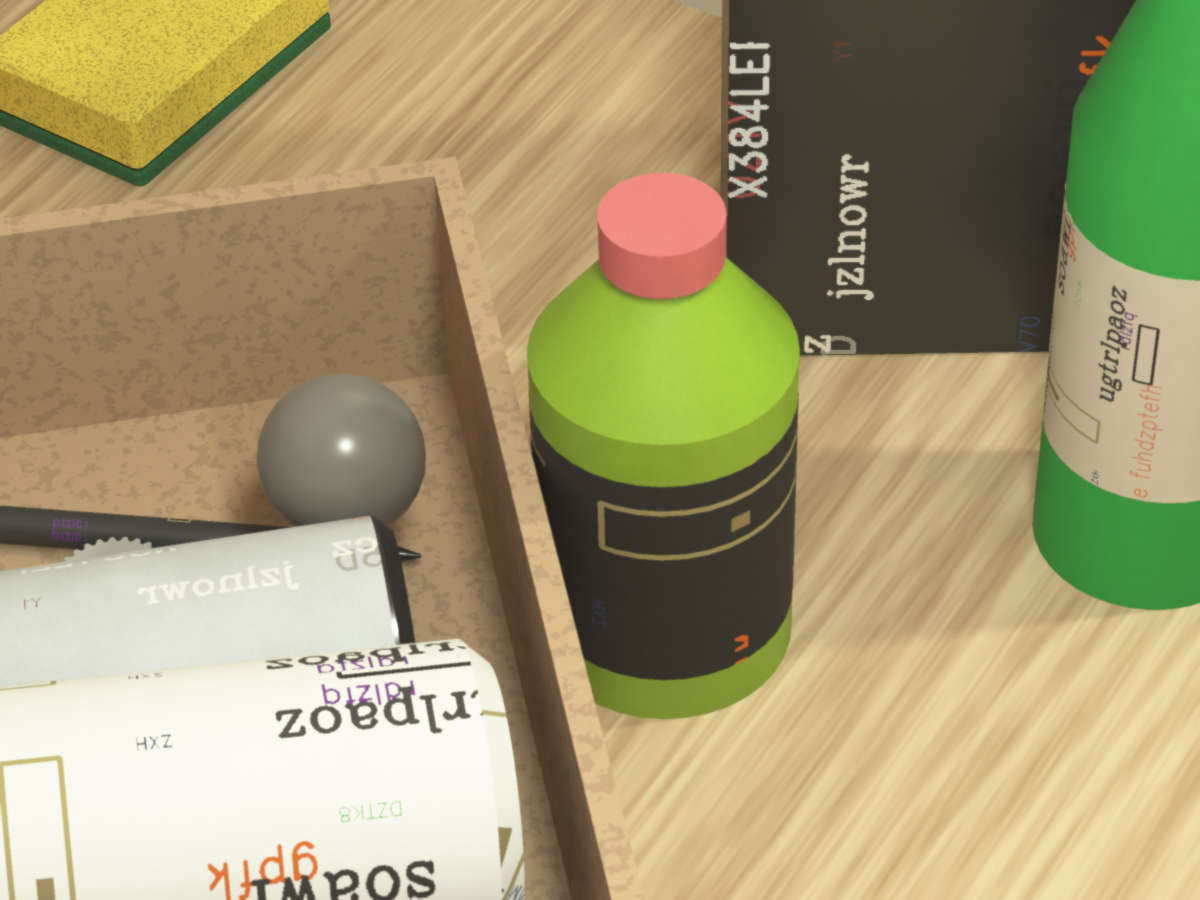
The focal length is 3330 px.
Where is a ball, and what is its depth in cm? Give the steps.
Pixel: (340, 452)
Opposite edges: (257, 450), (425, 450)
Size in the image = 425 - 257 = 168 px
Physical size ≈ 4.2 cm
Distance from the camera = focal length * physical size / size in the image = 3330 * 4.2 / 168 = 83.2 cm
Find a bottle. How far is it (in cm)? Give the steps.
Pixel: (669, 455)
Opposite edges: (531, 446), (796, 446)
Size in the image = 796 - 531 = 265 px
Physical size ≈ 6.4 cm
Distance from the camera = focal length * physical size / size in the image = 3330 * 6.4 / 265 = 80.4 cm
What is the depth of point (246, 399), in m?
0.93
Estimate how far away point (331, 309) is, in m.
0.92
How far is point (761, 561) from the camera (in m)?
0.82
